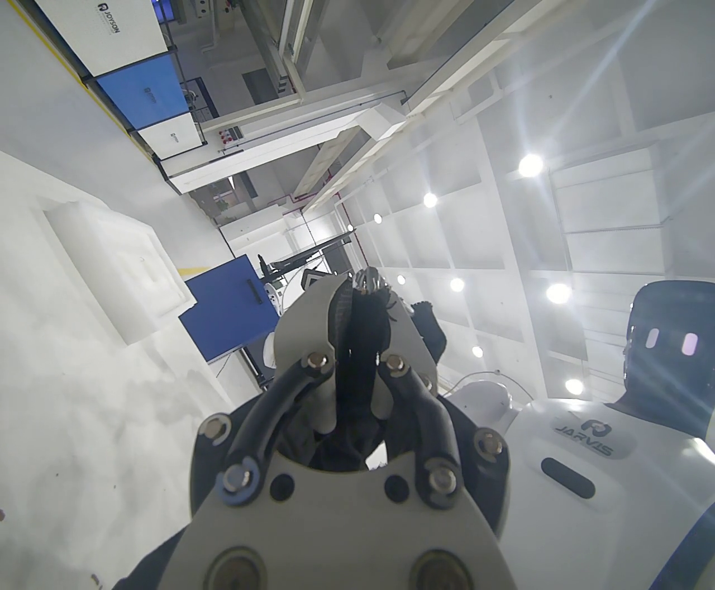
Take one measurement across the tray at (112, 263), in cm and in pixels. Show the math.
True size ~ 18.5 cm
Edge pixels: (85, 202), (159, 320)
Size in pixels = sqrt((159 - 85)**2 + (320 - 202)**2) = 139 px
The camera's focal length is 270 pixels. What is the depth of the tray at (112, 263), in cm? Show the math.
Depth = focal length * true size / size in pixels = 270 * 18.5 / 139 = 35.9 cm
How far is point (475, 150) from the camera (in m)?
4.024
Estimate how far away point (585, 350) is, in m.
3.916
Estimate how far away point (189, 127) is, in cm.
403.8
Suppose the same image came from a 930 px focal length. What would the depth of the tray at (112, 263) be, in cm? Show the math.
Depth = focal length * true size / size in pixels = 930 * 18.5 / 139 = 123.8 cm
